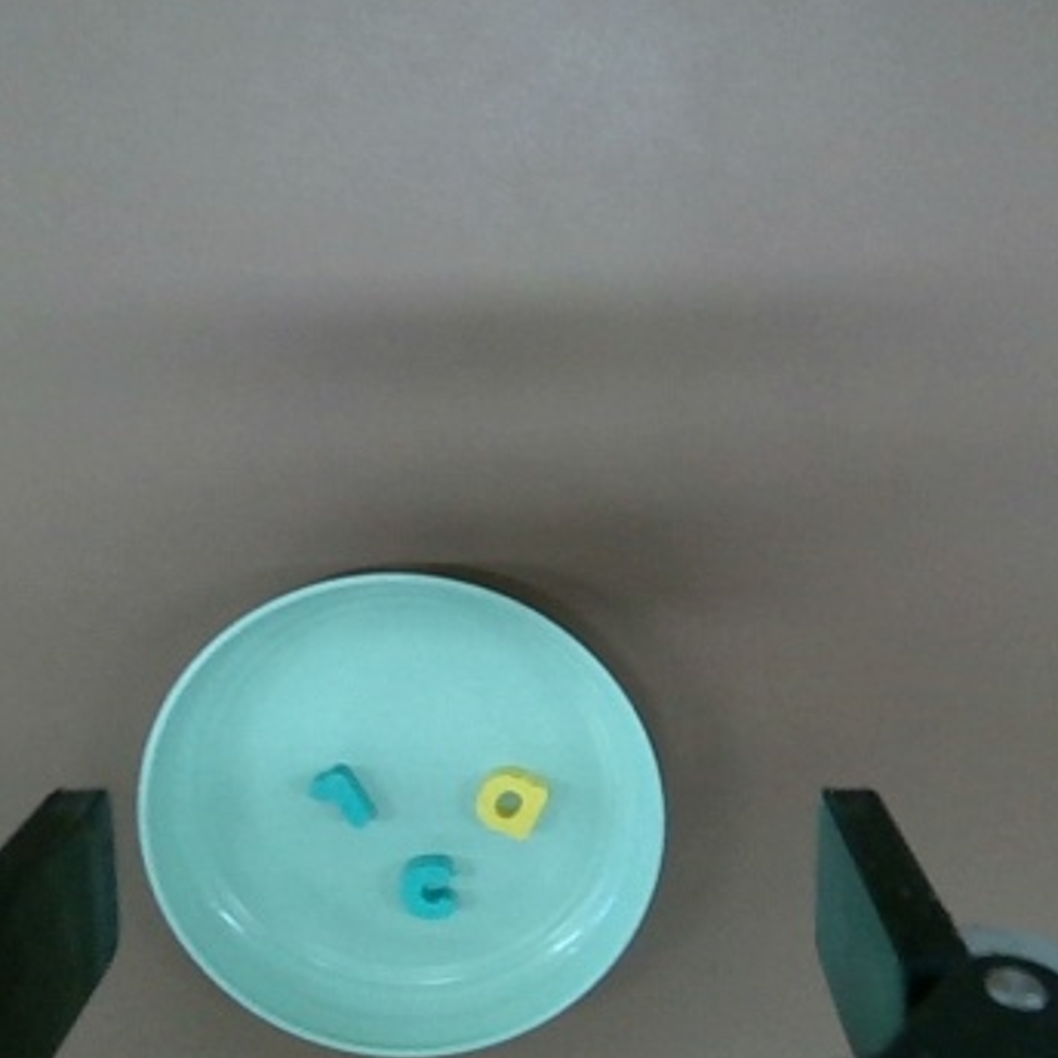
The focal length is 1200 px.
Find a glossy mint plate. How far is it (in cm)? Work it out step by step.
Position in the image: (367, 902)
Opposite edges: (222, 636), (581, 995)
Size in the image = sqrt((581 - 222)^2 + (995 - 636)^2) = 508 px
Real size: about 19.6 cm
Distance from the camera = focal length * real size / size in the image = 1200 * 19.6 / 508 = 46.3 cm
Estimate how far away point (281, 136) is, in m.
0.433
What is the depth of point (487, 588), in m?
0.435
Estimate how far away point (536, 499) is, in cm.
45.4
